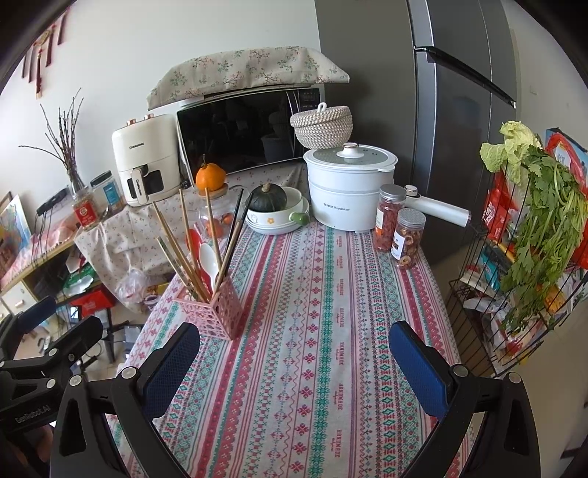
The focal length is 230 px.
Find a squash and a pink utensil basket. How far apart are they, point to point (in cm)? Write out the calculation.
Squash: pixel (268, 198), depth ≈ 53.7 cm
Pink utensil basket: pixel (219, 317), depth ≈ 32.2 cm
Offset across the image ≈ 24.2 cm
Depth offset = 53.7 - 32.2 = 21.5 cm
Straight-line distance = sqrt(offset across the image^2 + depth offset^2) = sqrt(24.2^2 + 21.5^2) = 32.4 cm
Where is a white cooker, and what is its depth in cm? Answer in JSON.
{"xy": [348, 175], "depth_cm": 44.6}
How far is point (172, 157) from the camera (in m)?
0.621
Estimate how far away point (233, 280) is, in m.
0.469
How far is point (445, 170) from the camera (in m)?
0.548
